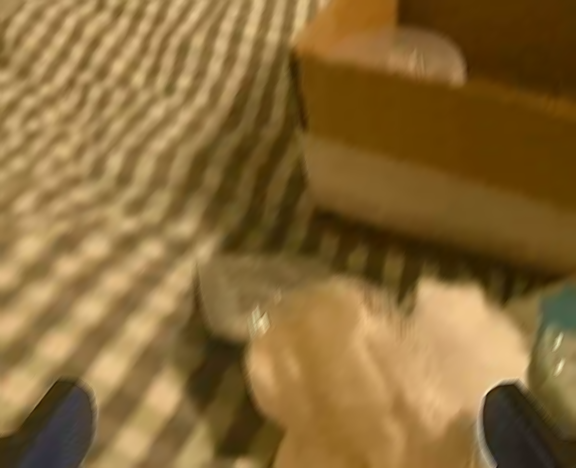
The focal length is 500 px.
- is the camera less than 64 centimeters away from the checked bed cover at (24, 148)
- Yes
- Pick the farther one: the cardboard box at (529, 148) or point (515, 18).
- Point (515, 18)
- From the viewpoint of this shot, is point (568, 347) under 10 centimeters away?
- No
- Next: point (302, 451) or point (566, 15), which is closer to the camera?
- Point (302, 451)
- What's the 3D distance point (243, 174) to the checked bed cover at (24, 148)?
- 13.2 centimeters
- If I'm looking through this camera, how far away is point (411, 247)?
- 24.6 centimeters
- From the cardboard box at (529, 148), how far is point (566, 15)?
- 18.9 centimeters
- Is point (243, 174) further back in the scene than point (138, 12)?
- No
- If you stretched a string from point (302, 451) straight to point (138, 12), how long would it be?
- 38.2 centimeters
